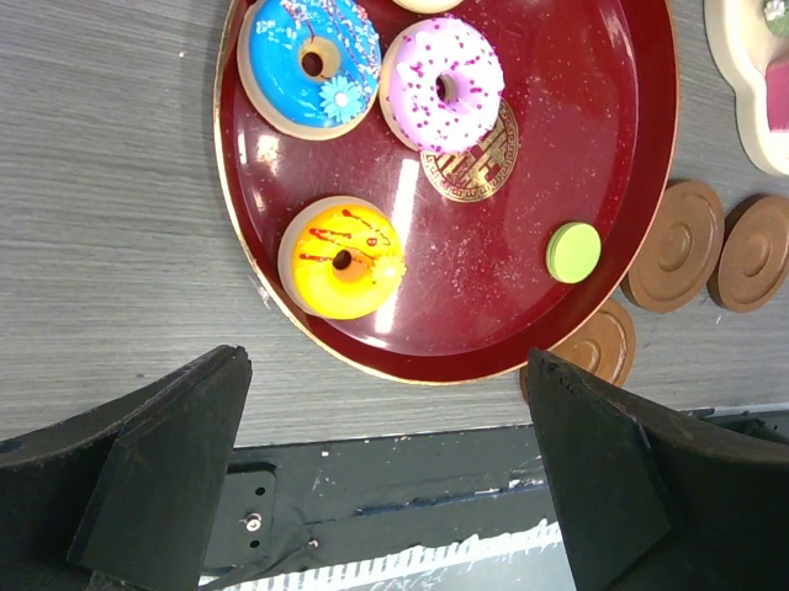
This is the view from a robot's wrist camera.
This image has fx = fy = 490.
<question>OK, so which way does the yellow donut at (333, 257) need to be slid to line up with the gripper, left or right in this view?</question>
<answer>Right.</answer>
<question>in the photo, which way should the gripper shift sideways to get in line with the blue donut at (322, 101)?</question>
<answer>Left.</answer>
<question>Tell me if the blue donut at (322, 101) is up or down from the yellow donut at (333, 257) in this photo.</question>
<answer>Up.</answer>
